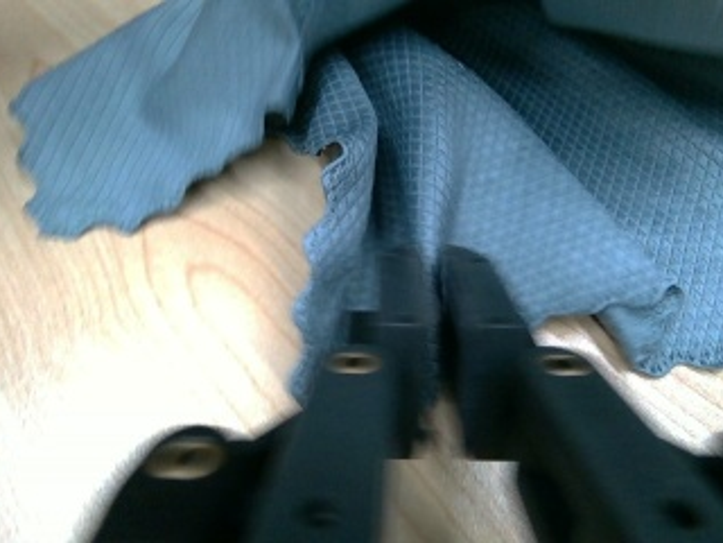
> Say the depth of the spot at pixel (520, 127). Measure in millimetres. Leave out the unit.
119
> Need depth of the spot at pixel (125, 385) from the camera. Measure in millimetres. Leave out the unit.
108
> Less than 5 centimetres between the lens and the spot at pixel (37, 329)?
No.
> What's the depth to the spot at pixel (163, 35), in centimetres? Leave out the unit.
15.5
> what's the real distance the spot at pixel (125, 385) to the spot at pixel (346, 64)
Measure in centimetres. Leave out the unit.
9.1
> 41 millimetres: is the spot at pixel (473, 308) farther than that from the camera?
Yes.
